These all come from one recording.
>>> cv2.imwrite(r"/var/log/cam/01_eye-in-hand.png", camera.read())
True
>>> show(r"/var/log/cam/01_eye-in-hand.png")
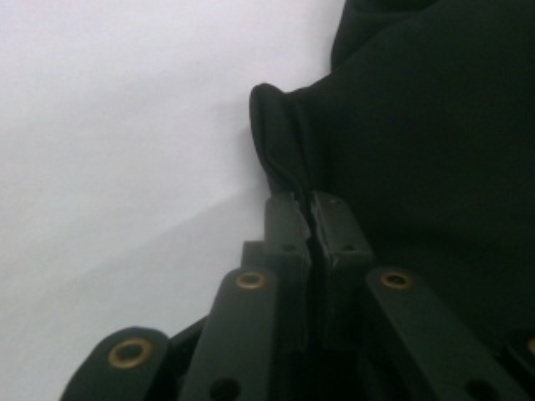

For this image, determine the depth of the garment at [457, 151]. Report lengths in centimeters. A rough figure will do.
around 11 centimeters
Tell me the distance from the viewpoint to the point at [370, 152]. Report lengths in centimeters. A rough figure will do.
around 11 centimeters
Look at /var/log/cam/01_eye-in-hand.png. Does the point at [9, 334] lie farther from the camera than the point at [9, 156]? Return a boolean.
false
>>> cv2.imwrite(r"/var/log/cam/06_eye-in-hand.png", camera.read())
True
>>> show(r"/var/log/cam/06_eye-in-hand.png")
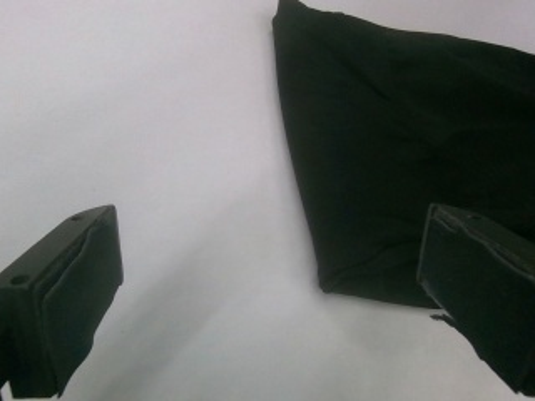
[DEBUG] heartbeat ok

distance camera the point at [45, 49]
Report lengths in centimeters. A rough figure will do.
around 18 centimeters
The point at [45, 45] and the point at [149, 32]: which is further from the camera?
the point at [149, 32]
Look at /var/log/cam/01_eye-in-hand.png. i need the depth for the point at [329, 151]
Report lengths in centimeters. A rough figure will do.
around 11 centimeters
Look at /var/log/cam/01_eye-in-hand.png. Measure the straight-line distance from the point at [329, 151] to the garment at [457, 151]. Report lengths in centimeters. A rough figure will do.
around 4 centimeters
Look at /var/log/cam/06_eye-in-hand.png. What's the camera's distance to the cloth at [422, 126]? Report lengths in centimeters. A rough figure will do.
around 23 centimeters
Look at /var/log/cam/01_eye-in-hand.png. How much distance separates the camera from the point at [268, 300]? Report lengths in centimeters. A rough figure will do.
around 7 centimeters
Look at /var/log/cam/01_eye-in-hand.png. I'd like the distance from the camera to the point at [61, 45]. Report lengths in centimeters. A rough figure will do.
around 13 centimeters
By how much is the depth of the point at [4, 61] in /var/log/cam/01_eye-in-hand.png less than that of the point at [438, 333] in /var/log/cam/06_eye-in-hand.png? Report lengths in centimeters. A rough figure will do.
4 centimeters
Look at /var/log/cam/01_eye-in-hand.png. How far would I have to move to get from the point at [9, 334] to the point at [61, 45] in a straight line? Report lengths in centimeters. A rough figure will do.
around 10 centimeters
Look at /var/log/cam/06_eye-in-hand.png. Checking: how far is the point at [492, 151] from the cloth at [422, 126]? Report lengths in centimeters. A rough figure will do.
around 5 centimeters
